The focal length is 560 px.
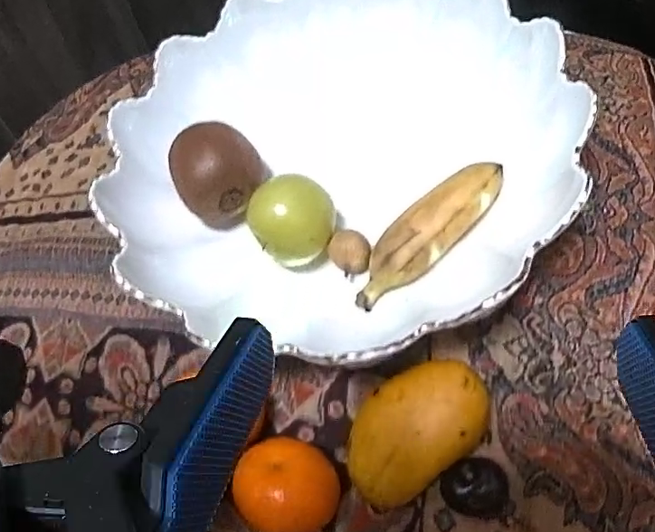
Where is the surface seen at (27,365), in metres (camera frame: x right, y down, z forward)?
(-0.198, 0.071, 0.326)

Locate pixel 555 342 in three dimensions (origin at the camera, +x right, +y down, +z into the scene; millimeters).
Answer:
(112, 41, 265)

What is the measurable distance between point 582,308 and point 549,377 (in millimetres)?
42

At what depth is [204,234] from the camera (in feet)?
1.105

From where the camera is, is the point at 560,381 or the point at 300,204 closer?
the point at 560,381

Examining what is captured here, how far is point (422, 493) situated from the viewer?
0.806 ft

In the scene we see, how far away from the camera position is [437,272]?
0.292m

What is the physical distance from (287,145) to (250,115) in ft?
0.117

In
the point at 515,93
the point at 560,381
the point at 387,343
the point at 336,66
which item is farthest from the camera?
the point at 336,66

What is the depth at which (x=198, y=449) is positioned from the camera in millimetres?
88

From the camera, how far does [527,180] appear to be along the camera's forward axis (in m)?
0.286

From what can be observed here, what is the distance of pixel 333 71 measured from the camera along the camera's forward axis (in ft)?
1.229

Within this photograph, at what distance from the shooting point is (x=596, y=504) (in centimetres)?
21.7

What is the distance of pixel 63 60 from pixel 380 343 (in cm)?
45.5

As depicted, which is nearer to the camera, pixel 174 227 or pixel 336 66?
pixel 174 227

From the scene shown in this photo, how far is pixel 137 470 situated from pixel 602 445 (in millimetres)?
220

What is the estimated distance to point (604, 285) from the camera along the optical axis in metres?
0.272

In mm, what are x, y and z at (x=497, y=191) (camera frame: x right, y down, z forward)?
(92, -40, 292)

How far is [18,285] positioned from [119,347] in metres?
0.114

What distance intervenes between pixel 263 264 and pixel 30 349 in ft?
0.575

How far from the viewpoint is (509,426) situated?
25.0cm

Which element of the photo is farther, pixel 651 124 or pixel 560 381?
pixel 651 124

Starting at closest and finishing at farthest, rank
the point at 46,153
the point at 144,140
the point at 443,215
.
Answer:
the point at 443,215 → the point at 144,140 → the point at 46,153
